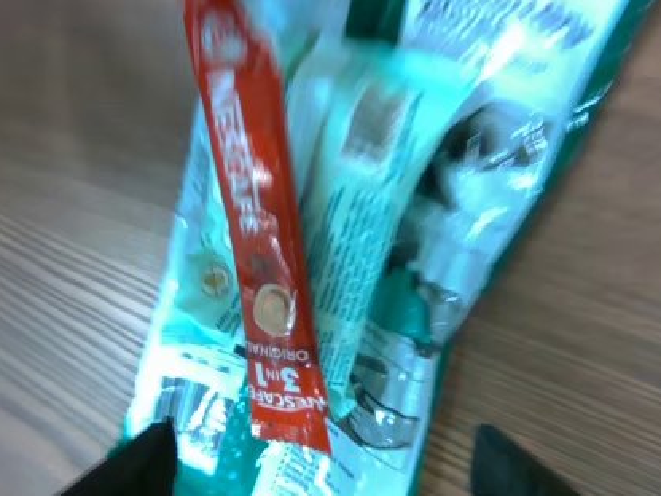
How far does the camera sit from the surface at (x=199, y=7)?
The surface at (x=199, y=7) sits about 5.7 inches away.
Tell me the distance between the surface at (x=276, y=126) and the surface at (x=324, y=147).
The distance is about 0.6 inches.
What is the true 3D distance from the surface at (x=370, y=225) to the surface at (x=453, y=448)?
About 4.0 inches, straight-line.
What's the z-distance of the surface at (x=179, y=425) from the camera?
8.9 inches, roughly.
